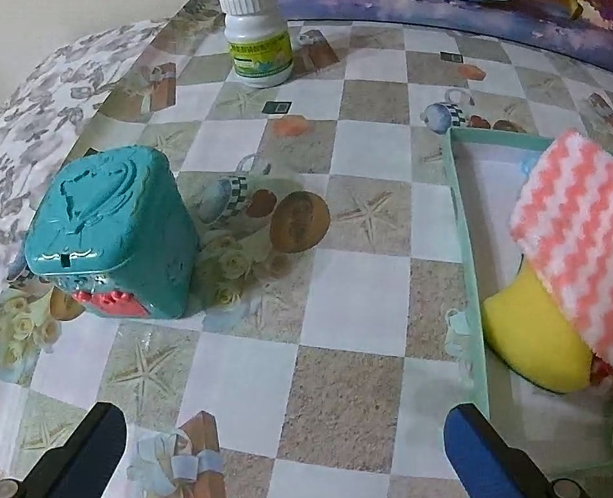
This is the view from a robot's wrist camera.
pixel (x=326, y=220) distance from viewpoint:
271 millimeters
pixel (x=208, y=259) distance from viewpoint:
263 millimeters
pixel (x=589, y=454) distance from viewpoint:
163 millimeters
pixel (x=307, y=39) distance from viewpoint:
421 millimeters
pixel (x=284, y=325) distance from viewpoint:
231 millimeters
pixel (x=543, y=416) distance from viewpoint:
181 millimeters
